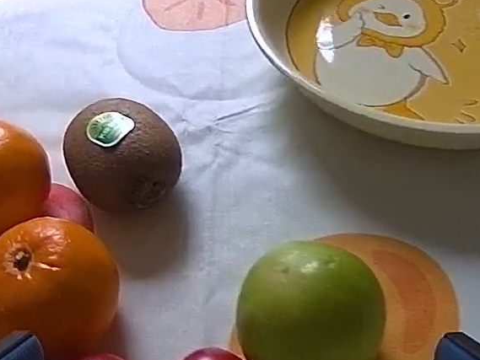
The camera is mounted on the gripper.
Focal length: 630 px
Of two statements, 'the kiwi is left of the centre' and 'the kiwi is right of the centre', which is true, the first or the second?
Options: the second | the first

the first

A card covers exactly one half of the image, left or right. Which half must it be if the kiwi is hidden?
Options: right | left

left

